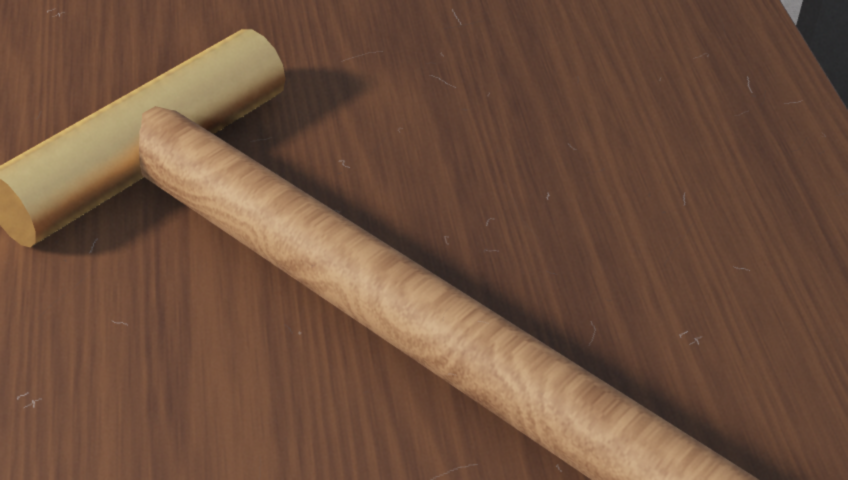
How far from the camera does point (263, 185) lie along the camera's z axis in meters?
0.426

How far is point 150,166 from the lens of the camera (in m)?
0.445

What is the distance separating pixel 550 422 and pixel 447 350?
0.037m

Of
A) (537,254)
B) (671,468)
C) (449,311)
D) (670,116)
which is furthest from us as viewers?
(670,116)

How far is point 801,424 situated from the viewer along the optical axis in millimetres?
396

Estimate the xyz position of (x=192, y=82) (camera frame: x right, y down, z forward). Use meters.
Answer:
(-0.079, -0.054, 0.462)

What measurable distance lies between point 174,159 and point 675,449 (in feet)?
0.613

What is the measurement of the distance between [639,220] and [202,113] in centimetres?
15.3

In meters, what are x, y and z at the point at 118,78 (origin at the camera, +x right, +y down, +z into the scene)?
(-0.114, -0.060, 0.505)

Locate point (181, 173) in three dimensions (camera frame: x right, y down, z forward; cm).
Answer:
(-7.8, -2.1, 43.7)

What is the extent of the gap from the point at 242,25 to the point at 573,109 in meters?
0.135

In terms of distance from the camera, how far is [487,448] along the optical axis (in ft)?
1.264

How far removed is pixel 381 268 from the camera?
40.1 centimetres

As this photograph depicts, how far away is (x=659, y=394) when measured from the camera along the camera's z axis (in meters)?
0.402

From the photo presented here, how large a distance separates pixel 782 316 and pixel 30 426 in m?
0.230

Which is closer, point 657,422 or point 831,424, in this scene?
point 657,422

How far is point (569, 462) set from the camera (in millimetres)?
371

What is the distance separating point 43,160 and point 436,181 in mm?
131

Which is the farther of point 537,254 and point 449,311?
point 537,254

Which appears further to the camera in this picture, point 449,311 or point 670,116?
point 670,116

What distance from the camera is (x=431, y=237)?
448 millimetres

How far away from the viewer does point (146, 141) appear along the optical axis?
1.459ft

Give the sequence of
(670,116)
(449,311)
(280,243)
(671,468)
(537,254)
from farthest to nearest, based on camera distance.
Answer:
1. (670,116)
2. (537,254)
3. (280,243)
4. (449,311)
5. (671,468)
